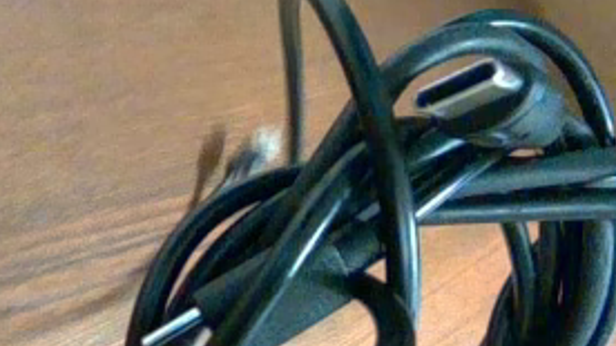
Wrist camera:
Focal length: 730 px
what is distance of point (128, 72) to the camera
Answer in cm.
34.0 cm
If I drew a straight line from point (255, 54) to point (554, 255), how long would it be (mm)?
323 mm
